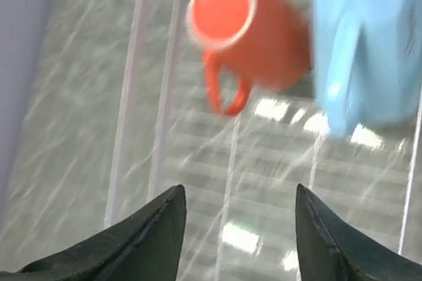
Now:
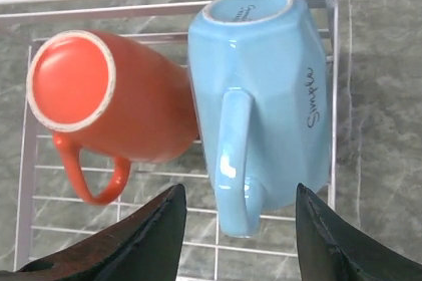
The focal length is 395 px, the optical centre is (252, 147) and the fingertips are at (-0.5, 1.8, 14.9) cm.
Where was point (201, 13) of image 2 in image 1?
out of view
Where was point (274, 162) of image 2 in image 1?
[373, 82]
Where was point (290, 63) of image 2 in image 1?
out of view
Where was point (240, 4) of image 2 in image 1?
out of view
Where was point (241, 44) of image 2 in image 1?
out of view
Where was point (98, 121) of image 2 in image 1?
[238, 43]
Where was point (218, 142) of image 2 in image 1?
[330, 58]
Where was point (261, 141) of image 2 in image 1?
[365, 61]
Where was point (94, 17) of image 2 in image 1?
out of view
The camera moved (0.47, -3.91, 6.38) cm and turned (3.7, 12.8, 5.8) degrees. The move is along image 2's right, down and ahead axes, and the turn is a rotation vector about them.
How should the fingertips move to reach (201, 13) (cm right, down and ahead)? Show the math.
Same point in image 1: out of view, so can't triangulate
Estimated depth ≈ 20.5 cm
Right of the camera = (x - centre x) · depth / focal length = (201 - 252) · 20.5 / 395 = -2.6 cm
Down from the camera = (y - centre y) · depth / focal length = (13 - 147) · 20.5 / 395 = -7.0 cm
Offset = (right, down, depth) - fingertips = (-2.6, -7.0, 20.5) - (-0.5, 1.8, 14.9) = (-2.1, -8.8, 5.6) cm
Between the fingers? no
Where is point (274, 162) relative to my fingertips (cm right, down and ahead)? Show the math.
Same point in image 1: (373, 82)
Lens distortion: small
Corrected for the turn = (373, 82) rotated by (-3.7, -12.8, -5.8) degrees = (275, 103)
Shift in y = 103 - 162 = -59 px
Pixels from centre = 103 - 147 = -44 px
Depth = (focal length · move down - pixels from centre · move ahead) / shift = (395 · (-3.91) - (-44) · 6.38) / (-59) = (-1544.45 - (-280.72)) / (-59) = -1263.73 / (-59) = 21.4 cm
Right of the camera = (x - centre x) · depth / focal length = (274 - 252) · 21.4 / 395 = 1.2 cm
Down from the camera = (y - centre y) · depth / focal length = (162 - 147) · 21.4 / 395 = 0.8 cm
Offset = (right, down, depth) - fingertips = (1.2, 0.8, 21.4) - (-0.5, 1.8, 14.9) = (1.7, -1.0, 6.5) cm
Between the fingers? no
